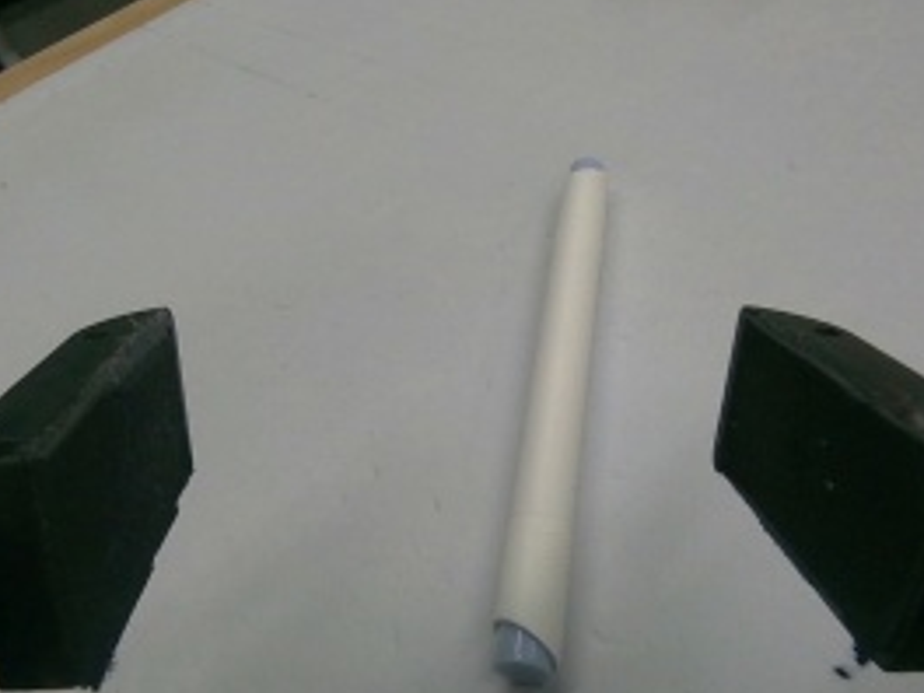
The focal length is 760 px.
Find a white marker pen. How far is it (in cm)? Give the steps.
Location: (558, 421)
Edge pixels: (526, 421), (582, 427)
Apparent size = √((582 − 526)² + (427 − 421)²) = 56 px
Physical size ≈ 1.2 cm
Depth = focal length × physical size / apparent size = 760 × 1.2 / 56 = 16.3 cm
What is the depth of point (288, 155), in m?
0.275
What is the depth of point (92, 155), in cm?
30.6
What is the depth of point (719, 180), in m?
0.218
